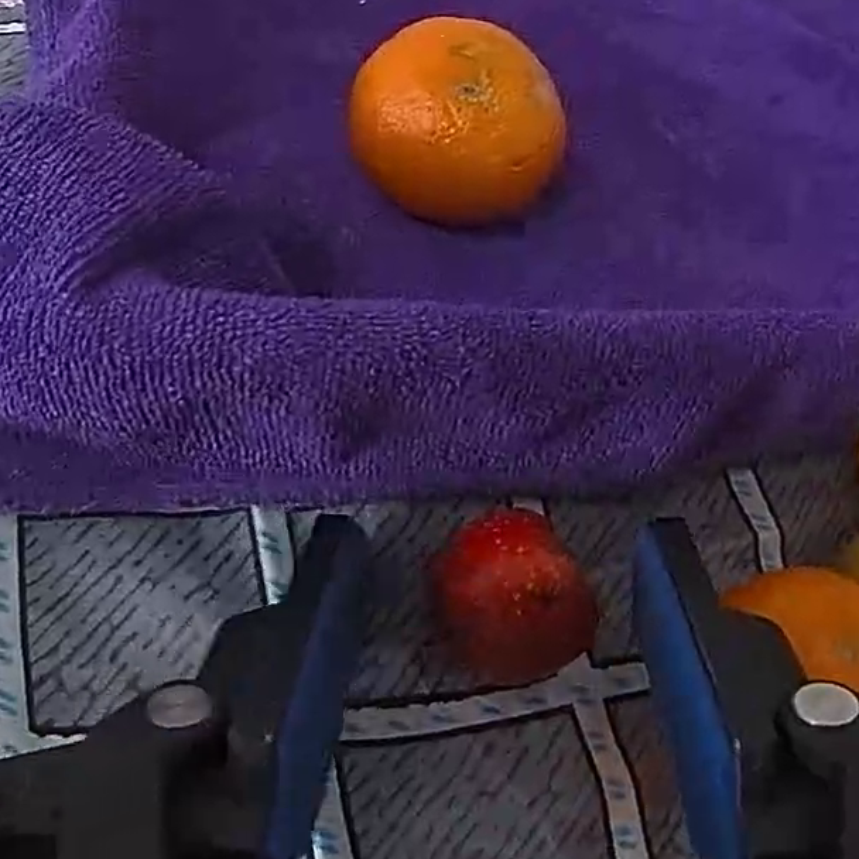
Question: If the arm was aimed at the red fruit seen at x=517, y=611 but stopped at the small orange seen at x=848, y=636, on which side of its target did it miss, left or right?
Answer: right

Question: Suppose you stand behind the camera facing the same way. Which shoulder, right or left, is the purple towel seen at x=164, y=304 closer to?
Answer: left

Question: With pixel x growing to the right, is the x of the small orange seen at x=848, y=636 minus the x of the red fruit seen at x=517, y=611 negative or positive?
Answer: positive

Question: Of the right or left border of the picture, which does the purple towel seen at x=164, y=304 sit away from?
Answer: right

